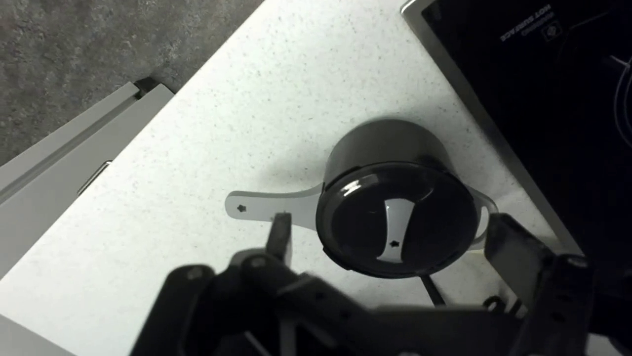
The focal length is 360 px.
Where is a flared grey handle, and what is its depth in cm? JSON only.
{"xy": [484, 201], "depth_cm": 25.4}
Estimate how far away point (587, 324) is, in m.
0.08
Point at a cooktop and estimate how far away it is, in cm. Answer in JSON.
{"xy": [532, 56], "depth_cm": 26.3}
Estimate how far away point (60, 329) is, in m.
0.55
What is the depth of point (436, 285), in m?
0.41
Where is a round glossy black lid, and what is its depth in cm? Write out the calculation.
Position in the image: (398, 216)
Edges: (316, 224), (477, 215)
Apparent span = sqrt((477 - 316)^2 + (224 - 215)^2) = 161 px
True span: about 11.1 cm
Depth = focal length * true span / apparent span = 360 * 11.1 / 161 = 24.8 cm
